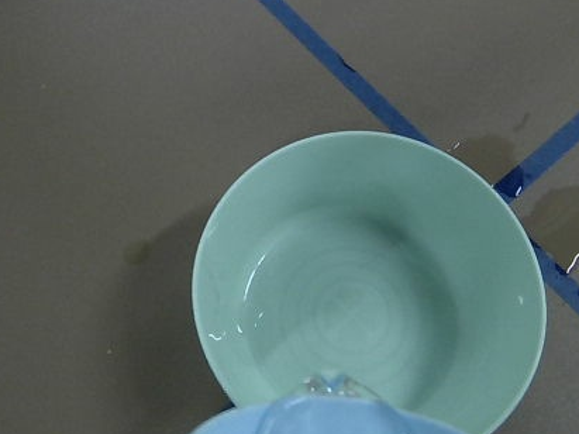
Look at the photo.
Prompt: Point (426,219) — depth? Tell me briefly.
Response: Roughly 26.0 cm.

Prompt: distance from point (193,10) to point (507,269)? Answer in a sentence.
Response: I get 19.4 cm.

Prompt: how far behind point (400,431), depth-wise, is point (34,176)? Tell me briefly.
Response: Roughly 10.8 cm farther from the camera.

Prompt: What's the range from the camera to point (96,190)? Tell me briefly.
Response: Estimated at 27.9 cm.

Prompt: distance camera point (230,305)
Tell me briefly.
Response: Depth: 24.7 cm.

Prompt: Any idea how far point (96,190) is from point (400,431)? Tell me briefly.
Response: Around 16.9 cm, point to point.

